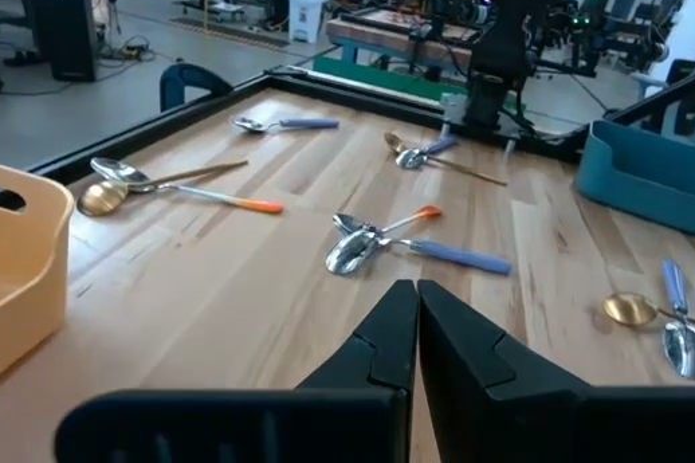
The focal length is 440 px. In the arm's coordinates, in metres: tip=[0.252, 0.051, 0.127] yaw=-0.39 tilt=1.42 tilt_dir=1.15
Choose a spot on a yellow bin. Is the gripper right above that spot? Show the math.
Yellow bin: at (7, 246)
Spot straight below the gripper: below the picture
Offset right in the picture ≈ -0.227 m
Offset up in the picture ≈ 0.145 m
Picture right, in the arm's axes = (cos(yaw), sin(yaw)) = (cos(-0.39), sin(-0.39)) = (0.925, -0.380)
Picture up, in the arm's axes = (-sin(yaw), cos(yaw)) = (0.380, 0.925)
Move = offset right × picture right + offset up × picture up = -0.227 × (0.925, -0.380) + 0.145 × (0.380, 0.925) = (-0.155, 0.220) m
Target = tip + move = (0.252, 0.051) + (-0.155, 0.220) = (0.097, 0.271) m
Distance to move = √((-0.155)² + 0.220²) = 0.269 m
Lined up (within 0.02 m)? 0.269 ≥ 0.02, so no
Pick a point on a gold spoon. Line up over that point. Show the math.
Gold spoon: at (627, 306)
Spot straight below the gripper: below the picture
Offset right in the picture ≈ 0.231 m
Offset up in the picture ≈ 0.205 m
Picture right, in the arm's axes = (cos(yaw), sin(yaw)) = (cos(-0.39), sin(-0.39)) = (0.925, -0.380)
Picture up, in the arm's axes = (-sin(yaw), cos(yaw)) = (0.380, 0.925)
Move = offset right × picture right + offset up × picture up = 0.231 × (0.925, -0.380) + 0.205 × (0.380, 0.925) = (0.292, 0.102) m
Target = tip + move = (0.252, 0.051) + (0.292, 0.102) = (0.544, 0.153) m
Distance to move = √(0.292² + 0.102²) = 0.309 m
Already lined up (within 0.02 m)? 0.309 ≥ 0.02, so no
